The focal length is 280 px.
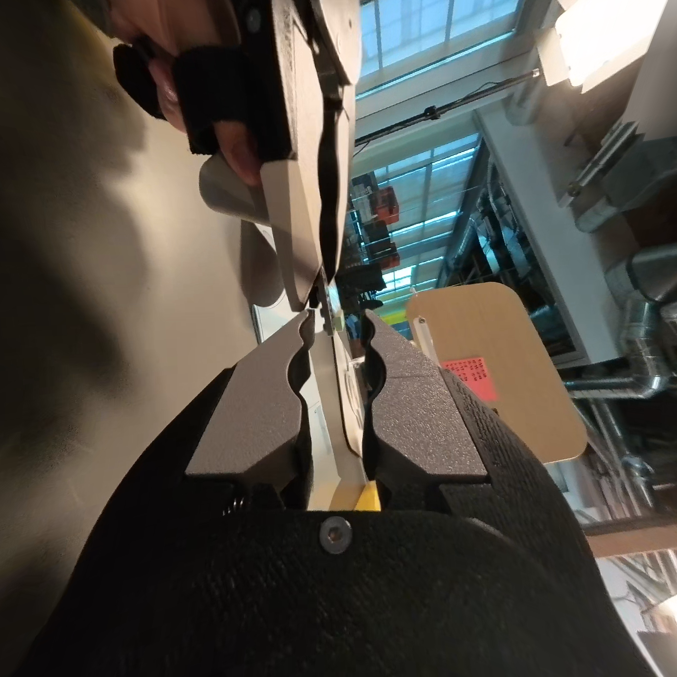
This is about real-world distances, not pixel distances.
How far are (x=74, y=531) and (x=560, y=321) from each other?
14.305ft

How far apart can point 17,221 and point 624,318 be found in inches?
133.11

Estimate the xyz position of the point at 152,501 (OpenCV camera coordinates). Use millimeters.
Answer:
(-39, 34, 59)

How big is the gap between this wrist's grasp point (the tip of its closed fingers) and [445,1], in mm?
3887

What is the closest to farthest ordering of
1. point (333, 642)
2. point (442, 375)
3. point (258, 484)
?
point (333, 642) → point (258, 484) → point (442, 375)

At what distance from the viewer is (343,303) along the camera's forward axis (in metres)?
4.470

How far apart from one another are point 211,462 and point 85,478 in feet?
0.181

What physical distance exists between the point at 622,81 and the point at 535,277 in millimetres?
1783

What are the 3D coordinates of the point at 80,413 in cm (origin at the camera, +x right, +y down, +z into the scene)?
(-8.3, 2.4, 9.1)

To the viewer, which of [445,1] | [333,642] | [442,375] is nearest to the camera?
[333,642]

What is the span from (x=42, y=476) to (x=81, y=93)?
0.155 meters

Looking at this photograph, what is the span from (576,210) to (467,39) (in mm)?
2002

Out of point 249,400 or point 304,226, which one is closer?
point 249,400

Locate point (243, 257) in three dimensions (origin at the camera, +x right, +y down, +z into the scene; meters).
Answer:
(-0.080, -0.069, 0.241)

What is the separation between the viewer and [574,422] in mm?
474

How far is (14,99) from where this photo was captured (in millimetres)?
97

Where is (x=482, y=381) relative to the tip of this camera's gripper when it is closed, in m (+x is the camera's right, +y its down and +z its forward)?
(0.254, 0.089, 0.346)

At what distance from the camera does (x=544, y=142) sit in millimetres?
2891

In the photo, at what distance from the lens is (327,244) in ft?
0.494

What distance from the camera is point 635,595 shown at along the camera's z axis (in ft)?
11.350

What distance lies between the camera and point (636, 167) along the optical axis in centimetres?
196.6

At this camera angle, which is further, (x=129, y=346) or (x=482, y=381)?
(x=482, y=381)

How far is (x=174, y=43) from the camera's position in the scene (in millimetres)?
109

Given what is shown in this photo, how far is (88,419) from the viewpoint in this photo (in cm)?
9.3

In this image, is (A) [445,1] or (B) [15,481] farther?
(A) [445,1]

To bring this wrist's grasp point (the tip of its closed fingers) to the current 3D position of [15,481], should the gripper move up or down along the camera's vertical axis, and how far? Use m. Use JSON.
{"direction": "down", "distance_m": 0.050}

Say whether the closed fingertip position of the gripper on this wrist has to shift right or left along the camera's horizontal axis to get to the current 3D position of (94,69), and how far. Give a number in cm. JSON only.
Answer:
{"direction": "left", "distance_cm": 11.6}
